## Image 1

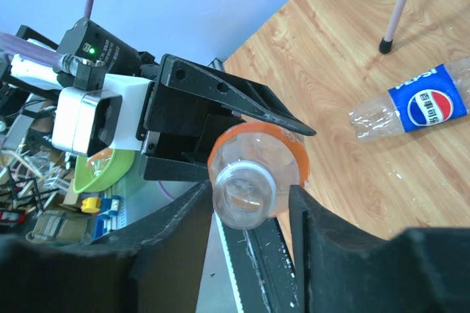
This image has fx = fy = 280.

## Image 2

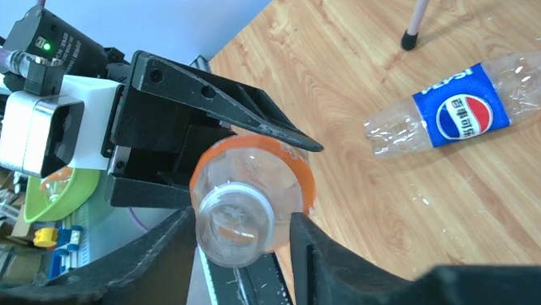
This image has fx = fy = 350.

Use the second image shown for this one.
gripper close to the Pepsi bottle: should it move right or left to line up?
Right.

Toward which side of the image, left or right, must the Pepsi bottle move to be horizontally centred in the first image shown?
Left.

